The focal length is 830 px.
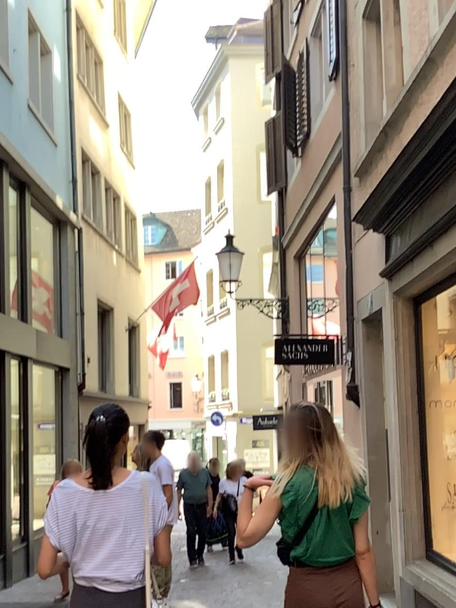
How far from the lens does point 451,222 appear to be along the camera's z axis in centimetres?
486

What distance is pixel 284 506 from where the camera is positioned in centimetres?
323

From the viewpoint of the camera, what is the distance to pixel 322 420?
3242 mm

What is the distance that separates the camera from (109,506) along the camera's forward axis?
306 cm

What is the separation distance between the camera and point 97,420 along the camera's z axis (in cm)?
303

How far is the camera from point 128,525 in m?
3.07

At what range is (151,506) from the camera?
310 cm
